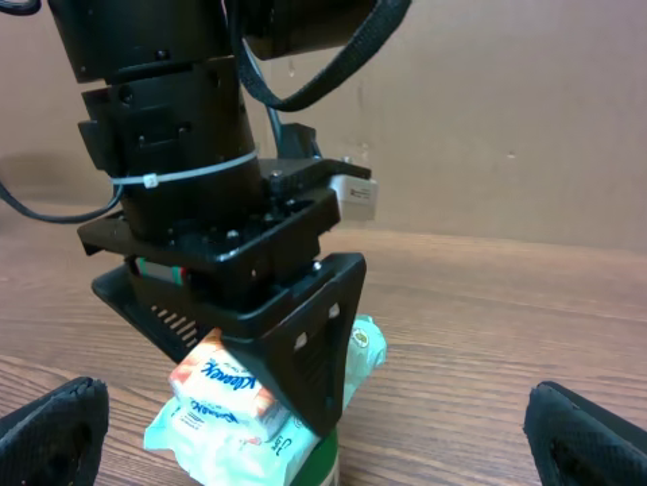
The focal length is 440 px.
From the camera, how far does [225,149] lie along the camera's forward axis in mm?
158

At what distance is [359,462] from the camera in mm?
296

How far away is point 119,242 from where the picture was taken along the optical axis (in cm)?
17.1

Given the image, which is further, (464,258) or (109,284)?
(464,258)

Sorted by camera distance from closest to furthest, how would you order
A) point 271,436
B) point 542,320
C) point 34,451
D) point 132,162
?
point 34,451 < point 132,162 < point 271,436 < point 542,320

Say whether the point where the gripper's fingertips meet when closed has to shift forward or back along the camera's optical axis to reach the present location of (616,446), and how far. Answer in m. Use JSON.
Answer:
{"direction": "back", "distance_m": 0.027}

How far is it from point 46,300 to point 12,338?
7.1 cm

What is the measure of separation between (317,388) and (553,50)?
490 mm

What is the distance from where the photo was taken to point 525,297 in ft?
1.529

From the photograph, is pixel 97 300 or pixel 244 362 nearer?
pixel 244 362

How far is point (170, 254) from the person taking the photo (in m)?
0.153

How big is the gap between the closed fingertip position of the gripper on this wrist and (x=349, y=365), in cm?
13.7

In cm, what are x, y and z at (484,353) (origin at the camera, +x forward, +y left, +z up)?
(39.0, -14.4, -9.8)

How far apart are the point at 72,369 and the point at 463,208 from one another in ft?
1.626

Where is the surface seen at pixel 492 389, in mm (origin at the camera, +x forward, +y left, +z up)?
(349, -135, -117)

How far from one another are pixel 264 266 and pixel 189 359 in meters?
0.060

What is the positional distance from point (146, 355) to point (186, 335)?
0.215 m

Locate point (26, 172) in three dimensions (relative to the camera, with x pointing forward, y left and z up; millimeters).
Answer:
(906, 625, 149)

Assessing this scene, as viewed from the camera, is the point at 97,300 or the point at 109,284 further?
the point at 97,300

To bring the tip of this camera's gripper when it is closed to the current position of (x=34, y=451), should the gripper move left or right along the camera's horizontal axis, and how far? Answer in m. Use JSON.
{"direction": "left", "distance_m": 0.047}

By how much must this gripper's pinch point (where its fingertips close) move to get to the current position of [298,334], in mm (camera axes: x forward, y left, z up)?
(70, 8, 0)

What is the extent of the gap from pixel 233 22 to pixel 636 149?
0.526 m

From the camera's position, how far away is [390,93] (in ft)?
1.872

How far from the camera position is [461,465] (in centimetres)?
28.9

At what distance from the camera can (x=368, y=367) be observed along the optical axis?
243 millimetres

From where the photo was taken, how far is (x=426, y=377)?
1.197 ft

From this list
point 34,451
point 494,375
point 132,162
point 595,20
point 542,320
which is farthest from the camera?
point 595,20
